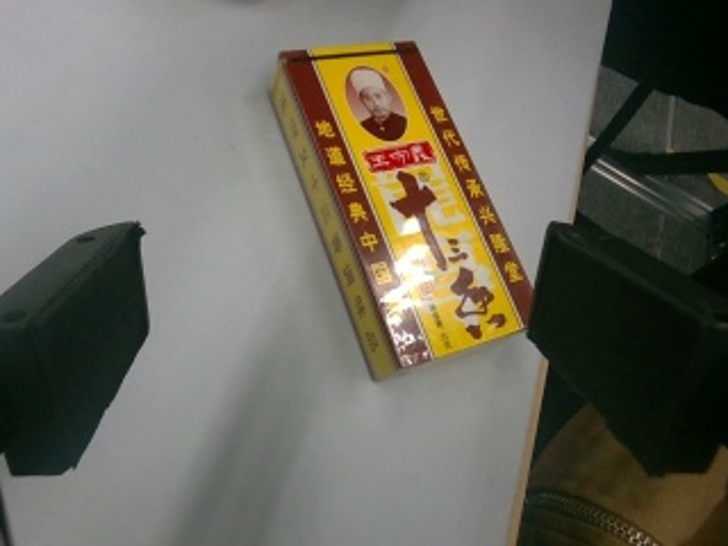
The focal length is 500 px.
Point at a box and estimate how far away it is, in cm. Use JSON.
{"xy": [433, 278], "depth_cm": 15.9}
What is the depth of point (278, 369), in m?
0.160
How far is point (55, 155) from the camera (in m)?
0.167
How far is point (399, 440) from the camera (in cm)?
16.1
